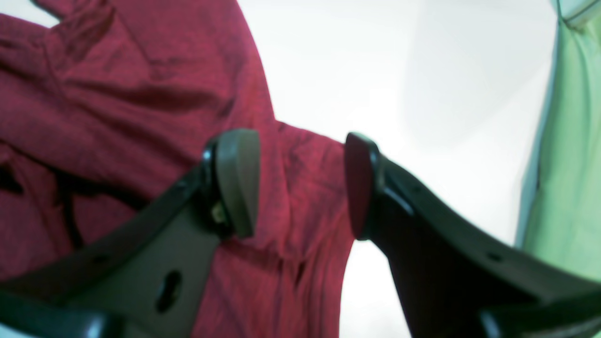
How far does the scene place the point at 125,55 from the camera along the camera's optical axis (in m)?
0.184

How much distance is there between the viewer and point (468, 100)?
0.808ft

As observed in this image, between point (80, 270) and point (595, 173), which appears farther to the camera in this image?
point (595, 173)

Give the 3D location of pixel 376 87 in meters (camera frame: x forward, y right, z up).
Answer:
(0.229, 0.067, 0.073)

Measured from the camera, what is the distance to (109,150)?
16.4 centimetres

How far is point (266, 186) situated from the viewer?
0.185 metres

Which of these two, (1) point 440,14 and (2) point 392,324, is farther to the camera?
(1) point 440,14

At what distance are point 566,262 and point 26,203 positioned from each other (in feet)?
1.353

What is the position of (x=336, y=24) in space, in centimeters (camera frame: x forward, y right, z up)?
(23.3, 3.2, 13.2)

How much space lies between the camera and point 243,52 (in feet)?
0.656

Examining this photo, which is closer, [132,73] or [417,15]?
[132,73]

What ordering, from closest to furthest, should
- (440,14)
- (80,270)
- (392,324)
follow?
(80,270) → (392,324) → (440,14)

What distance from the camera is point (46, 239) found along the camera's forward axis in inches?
5.48

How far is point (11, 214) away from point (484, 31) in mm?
415

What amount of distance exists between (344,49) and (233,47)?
3.82 inches

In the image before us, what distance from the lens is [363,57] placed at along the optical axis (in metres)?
0.232

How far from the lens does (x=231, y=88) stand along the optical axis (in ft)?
0.621

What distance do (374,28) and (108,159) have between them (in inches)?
9.50

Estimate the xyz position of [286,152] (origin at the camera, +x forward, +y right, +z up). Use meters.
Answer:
(0.197, -0.011, 0.013)

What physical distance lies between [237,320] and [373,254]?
0.107 m

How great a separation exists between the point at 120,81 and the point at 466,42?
312 millimetres

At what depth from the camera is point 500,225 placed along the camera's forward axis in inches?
8.94

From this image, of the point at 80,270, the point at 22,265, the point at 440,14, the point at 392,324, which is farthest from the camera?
the point at 440,14
